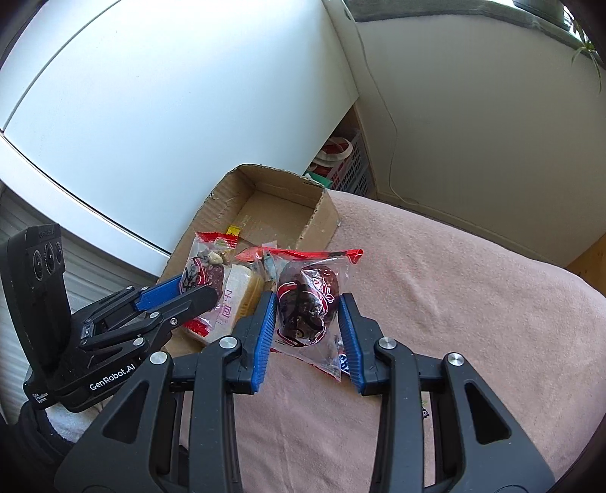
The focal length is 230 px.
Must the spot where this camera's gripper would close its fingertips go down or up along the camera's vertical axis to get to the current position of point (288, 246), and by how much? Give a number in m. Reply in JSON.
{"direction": "up", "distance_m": 0.029}

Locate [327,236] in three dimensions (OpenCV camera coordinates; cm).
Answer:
(2.7, -0.5, 26.5)

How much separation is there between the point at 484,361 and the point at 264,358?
215mm

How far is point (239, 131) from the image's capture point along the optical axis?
0.357m

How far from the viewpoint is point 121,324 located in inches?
5.54

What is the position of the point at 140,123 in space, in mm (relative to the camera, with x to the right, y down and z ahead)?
(-216, -155, 224)

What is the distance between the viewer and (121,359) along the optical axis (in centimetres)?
7.7

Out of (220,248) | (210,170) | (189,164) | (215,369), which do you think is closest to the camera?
(215,369)

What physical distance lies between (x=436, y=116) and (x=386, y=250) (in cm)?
47.0

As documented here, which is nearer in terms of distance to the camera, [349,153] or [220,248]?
[220,248]

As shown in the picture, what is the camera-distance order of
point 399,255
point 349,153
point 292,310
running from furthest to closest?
point 349,153
point 399,255
point 292,310

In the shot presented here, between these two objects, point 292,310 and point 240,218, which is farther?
point 240,218

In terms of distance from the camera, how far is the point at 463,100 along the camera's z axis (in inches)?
14.76

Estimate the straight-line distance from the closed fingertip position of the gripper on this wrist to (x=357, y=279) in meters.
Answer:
0.128

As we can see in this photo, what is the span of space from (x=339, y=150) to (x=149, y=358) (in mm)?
709

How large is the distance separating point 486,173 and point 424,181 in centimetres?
24.5

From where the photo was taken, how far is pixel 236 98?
0.324 m

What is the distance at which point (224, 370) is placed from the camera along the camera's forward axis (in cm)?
6.5

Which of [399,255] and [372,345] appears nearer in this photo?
[372,345]

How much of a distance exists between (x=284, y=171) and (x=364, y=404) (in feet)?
0.882

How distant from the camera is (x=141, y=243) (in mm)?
282

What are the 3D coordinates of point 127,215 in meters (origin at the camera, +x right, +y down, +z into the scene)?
(-0.247, -0.034, 0.257)

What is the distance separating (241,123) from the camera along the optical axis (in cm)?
35.4

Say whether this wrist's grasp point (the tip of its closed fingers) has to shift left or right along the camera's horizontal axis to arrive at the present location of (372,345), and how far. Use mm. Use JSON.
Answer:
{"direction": "right", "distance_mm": 24}

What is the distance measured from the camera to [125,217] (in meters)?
0.255

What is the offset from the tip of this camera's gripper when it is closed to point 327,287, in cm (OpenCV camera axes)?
(1.0, -1.4, -1.9)

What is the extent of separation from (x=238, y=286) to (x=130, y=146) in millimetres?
235
